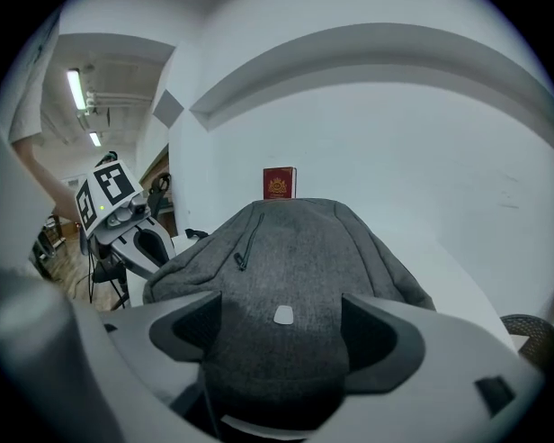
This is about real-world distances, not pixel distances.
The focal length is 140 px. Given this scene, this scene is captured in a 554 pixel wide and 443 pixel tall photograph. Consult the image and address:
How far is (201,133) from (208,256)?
1.01 meters

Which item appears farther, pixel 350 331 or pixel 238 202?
pixel 238 202

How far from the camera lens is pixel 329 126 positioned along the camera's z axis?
17.49 inches

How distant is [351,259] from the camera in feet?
0.58

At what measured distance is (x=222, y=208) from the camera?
3.088ft

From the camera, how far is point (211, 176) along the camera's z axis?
3.037 ft

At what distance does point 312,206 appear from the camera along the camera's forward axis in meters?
0.33

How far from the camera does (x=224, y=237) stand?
267 mm

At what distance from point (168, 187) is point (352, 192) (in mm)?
1400

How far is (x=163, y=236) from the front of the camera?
188 mm

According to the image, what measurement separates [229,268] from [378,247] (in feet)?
0.80

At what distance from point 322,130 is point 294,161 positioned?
0.17 metres

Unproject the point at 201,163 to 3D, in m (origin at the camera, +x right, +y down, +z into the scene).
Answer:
(-0.542, -0.423, 0.872)

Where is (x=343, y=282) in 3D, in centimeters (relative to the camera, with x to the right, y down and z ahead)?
(8.3, 7.5, 15.1)

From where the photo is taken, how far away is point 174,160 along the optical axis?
87.1 cm

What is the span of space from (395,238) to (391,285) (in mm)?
385

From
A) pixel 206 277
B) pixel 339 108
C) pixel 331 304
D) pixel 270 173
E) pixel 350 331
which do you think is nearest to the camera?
pixel 350 331

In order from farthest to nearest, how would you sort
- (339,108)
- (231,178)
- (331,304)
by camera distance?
(231,178)
(339,108)
(331,304)

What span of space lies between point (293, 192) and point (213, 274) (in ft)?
1.56

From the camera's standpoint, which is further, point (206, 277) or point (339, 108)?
point (339, 108)

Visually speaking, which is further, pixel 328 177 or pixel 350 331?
pixel 328 177

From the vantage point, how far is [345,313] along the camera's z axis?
0.233 ft

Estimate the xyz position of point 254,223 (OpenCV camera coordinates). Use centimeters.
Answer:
(-5.2, 0.5, 30.8)
